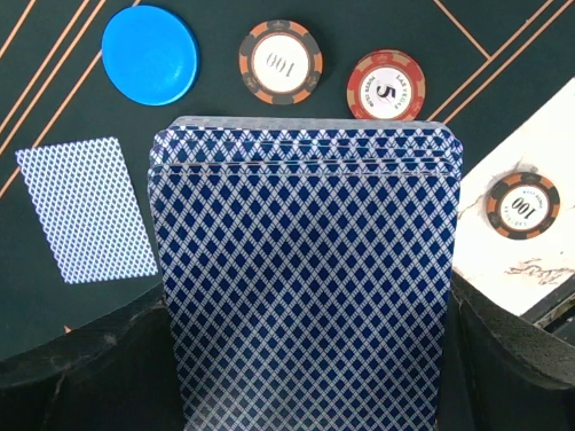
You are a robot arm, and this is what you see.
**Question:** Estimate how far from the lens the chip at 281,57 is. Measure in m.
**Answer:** Looks like 0.236 m.

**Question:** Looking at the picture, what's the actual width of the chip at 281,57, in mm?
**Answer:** Around 40 mm across.

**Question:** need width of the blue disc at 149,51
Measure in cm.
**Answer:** I'd estimate 5.0 cm.

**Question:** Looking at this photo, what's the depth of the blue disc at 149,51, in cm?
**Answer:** 25.4 cm.

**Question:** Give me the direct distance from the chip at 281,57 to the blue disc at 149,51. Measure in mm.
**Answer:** Just about 73 mm.

